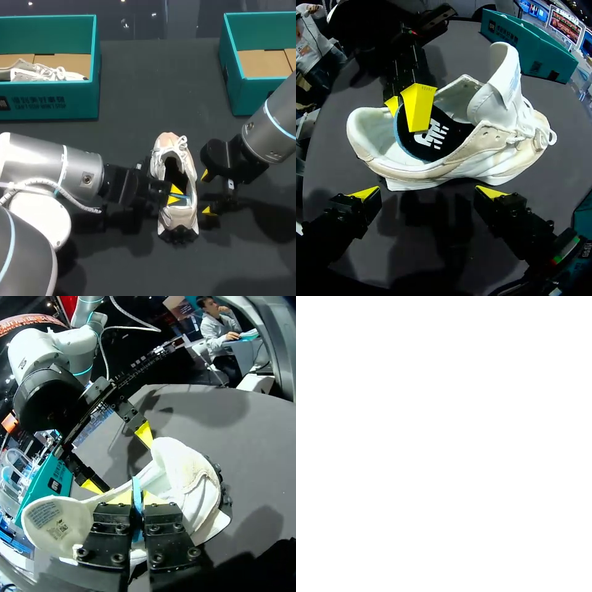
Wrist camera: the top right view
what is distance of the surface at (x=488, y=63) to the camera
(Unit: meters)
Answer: Around 0.303m.
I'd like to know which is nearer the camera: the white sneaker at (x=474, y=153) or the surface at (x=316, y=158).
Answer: The white sneaker at (x=474, y=153), I think.
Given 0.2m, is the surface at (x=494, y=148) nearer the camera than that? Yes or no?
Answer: Yes.
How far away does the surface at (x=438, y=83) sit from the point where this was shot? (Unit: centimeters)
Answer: Maybe 26.1cm.
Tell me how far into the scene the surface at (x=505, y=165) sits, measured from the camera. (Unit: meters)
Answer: Looks like 0.145m.
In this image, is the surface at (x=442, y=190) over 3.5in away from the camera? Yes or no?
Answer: Yes.
